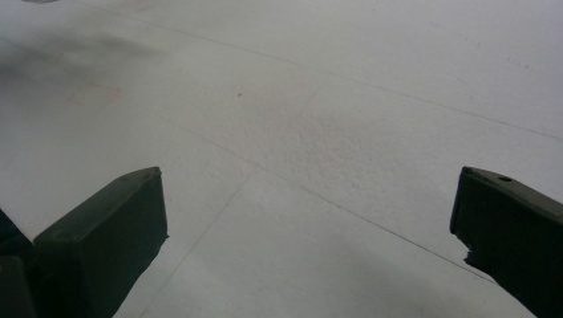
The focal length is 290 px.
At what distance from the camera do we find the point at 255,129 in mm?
200

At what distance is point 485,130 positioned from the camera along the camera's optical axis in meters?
0.17

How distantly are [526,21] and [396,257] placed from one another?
219 mm

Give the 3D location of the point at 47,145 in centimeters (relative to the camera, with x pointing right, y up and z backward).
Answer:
(-18.0, 1.0, -22.0)

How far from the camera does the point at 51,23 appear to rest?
340mm

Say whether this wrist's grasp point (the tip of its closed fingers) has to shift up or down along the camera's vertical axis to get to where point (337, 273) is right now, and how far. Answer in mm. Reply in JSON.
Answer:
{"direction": "down", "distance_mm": 50}

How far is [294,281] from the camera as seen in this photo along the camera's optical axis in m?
0.14

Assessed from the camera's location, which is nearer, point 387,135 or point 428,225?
point 428,225

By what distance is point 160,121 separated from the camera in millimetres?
218

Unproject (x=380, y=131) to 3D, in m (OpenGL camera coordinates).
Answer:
(0.063, 0.017, -0.184)

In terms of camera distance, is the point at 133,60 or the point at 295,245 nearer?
the point at 295,245

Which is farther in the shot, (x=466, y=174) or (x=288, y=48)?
(x=288, y=48)

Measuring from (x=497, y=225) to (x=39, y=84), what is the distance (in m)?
0.36

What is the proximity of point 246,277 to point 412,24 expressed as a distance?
0.771 ft

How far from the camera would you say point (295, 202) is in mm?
165

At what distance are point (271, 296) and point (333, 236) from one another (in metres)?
0.04

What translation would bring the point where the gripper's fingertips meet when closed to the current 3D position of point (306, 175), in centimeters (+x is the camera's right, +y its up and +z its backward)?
(0.6, -0.4, -6.1)

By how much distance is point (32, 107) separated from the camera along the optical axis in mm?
250

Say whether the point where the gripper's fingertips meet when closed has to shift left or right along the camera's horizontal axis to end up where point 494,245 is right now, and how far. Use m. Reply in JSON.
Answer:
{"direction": "right", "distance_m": 0.048}

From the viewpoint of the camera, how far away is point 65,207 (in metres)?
0.18

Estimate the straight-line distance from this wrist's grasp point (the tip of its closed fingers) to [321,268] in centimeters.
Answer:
5.8

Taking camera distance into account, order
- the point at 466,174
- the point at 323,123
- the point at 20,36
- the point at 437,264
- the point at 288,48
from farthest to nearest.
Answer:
the point at 20,36 → the point at 288,48 → the point at 323,123 → the point at 437,264 → the point at 466,174

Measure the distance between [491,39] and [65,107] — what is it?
1.137 ft

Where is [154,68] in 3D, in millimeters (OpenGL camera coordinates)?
(-113, 81, -258)

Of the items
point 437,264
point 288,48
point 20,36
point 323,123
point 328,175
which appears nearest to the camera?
point 437,264

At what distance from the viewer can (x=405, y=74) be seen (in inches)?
8.22

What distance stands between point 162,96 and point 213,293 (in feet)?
0.53
